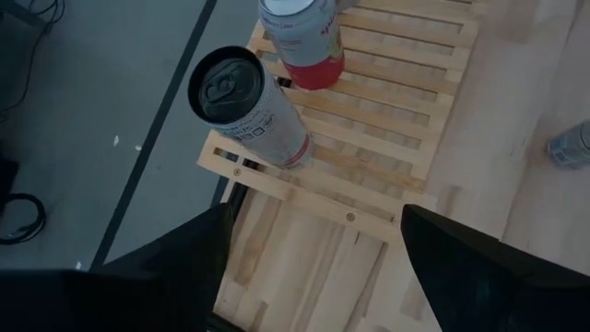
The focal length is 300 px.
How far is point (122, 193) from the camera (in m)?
1.617
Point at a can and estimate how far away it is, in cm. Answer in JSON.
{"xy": [300, 22], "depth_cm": 23.5}
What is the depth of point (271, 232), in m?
0.498
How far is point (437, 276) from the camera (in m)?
0.086
